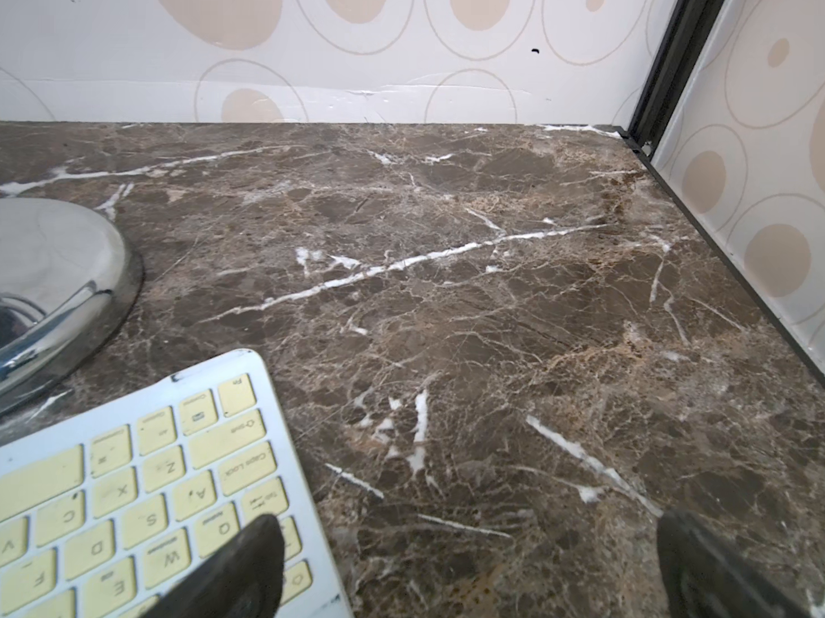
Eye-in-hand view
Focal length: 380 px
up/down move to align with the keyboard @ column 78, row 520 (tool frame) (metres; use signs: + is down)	0.04
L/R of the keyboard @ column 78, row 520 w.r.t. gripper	left
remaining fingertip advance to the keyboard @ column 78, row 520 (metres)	0.03
